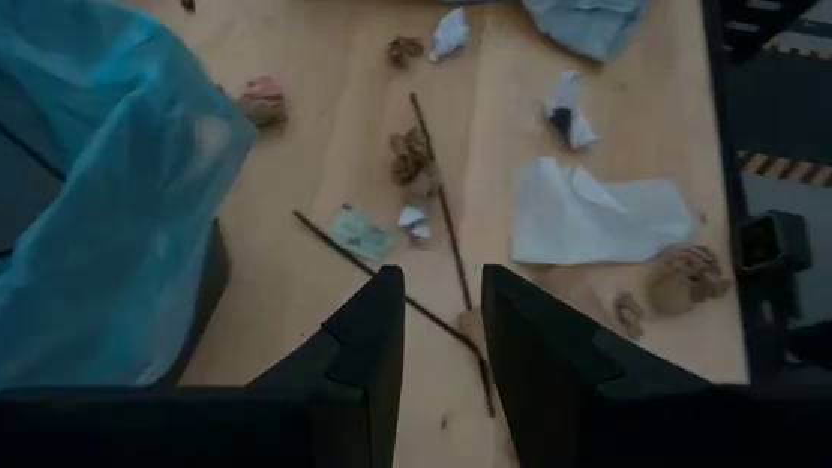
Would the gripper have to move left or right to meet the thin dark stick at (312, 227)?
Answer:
I'd say left.
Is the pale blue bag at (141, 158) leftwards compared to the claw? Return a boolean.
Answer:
true
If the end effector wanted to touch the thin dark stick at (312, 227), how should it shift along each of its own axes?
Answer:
You'd move 3.5in left, 4.2in down and 11.3in forward.
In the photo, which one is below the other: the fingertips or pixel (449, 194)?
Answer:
In the photo, the fingertips are below pixel (449, 194).
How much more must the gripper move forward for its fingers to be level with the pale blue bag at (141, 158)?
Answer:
Roughly 3.6in.
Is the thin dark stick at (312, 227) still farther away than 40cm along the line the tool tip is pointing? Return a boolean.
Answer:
false
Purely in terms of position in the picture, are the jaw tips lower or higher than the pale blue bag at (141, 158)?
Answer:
In the picture, the jaw tips appear lower than the pale blue bag at (141, 158).
